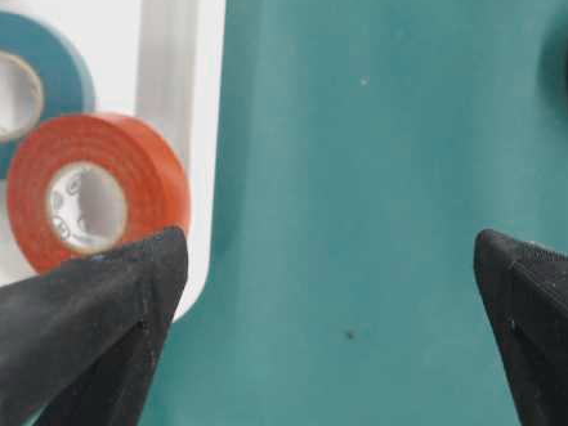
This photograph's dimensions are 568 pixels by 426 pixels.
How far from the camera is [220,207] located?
0.373m

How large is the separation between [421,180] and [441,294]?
0.054 meters

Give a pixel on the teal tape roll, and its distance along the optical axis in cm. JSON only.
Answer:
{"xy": [0, 95], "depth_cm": 36.6}

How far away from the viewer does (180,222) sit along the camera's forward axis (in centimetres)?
32.6

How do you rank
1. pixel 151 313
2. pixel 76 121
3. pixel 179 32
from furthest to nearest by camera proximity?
pixel 179 32 > pixel 76 121 > pixel 151 313

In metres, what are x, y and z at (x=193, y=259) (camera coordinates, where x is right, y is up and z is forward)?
(-0.037, -0.019, 0.335)

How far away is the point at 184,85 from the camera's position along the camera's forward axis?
1.146 ft

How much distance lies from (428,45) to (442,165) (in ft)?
0.176

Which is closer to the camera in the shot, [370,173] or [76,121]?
[76,121]

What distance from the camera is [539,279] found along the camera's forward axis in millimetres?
126

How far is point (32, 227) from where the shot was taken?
1.099 feet

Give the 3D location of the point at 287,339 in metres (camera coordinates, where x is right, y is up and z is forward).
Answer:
(0.002, -0.059, 0.381)

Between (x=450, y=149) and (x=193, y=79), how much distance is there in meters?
0.120

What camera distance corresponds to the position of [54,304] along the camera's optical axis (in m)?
0.116

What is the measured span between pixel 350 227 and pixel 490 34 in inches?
4.17

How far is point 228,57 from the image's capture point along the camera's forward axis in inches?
14.33

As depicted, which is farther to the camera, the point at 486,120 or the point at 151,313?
the point at 486,120

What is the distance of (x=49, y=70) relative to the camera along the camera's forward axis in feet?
1.137
